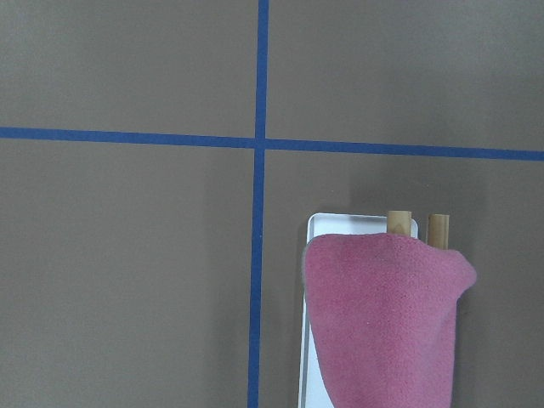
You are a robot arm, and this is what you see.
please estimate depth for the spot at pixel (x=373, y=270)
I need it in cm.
25.0 cm

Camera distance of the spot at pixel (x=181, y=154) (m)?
0.375 m

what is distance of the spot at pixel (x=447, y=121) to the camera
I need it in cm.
39.7 cm

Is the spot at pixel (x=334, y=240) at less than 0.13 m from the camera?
No

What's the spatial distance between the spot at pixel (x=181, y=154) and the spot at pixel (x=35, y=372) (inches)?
9.4 in

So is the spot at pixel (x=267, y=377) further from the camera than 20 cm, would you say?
Yes

